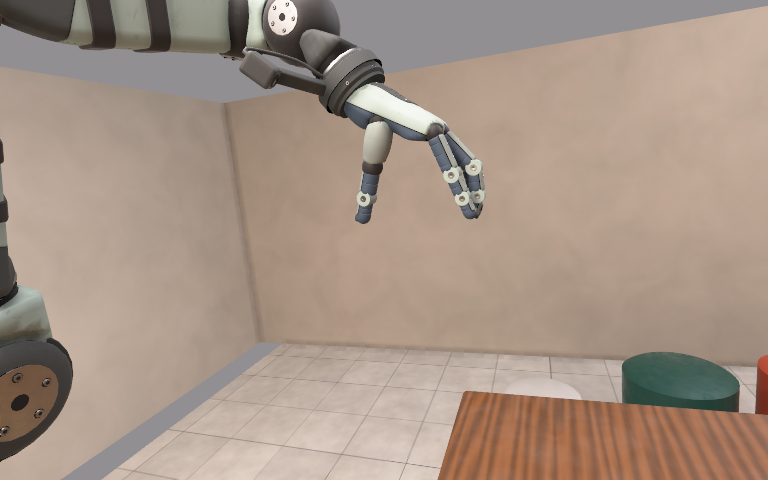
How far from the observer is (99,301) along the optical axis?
6.989 feet

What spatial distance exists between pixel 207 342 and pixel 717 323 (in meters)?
2.998

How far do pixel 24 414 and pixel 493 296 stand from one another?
8.306 feet

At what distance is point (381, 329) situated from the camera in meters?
2.970

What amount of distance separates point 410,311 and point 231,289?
1279 millimetres

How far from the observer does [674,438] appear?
68.8cm

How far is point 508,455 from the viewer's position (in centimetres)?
68.7

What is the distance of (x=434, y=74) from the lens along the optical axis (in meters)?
2.538

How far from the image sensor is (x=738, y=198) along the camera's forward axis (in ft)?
7.115

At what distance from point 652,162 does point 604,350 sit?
1094 millimetres

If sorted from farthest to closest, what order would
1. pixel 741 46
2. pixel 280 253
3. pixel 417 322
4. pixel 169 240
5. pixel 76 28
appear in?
1. pixel 280 253
2. pixel 417 322
3. pixel 169 240
4. pixel 741 46
5. pixel 76 28

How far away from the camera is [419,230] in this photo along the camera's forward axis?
9.014ft

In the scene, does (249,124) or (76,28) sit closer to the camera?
(76,28)

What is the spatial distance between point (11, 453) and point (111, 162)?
2.255 m

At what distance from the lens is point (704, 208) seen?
2224mm

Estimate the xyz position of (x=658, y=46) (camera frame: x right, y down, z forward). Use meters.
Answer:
(1.382, -0.974, 2.159)

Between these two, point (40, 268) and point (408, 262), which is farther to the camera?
point (408, 262)

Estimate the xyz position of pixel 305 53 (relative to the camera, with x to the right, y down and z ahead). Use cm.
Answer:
(-6.8, -16.2, 37.2)

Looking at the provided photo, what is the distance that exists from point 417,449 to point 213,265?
1.798m

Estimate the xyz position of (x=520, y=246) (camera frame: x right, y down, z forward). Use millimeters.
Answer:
(815, 39, 2561)

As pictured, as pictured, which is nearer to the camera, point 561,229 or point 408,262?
point 561,229

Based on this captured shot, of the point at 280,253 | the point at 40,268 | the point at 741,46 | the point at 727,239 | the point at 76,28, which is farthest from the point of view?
the point at 280,253

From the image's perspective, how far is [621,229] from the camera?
93.22 inches
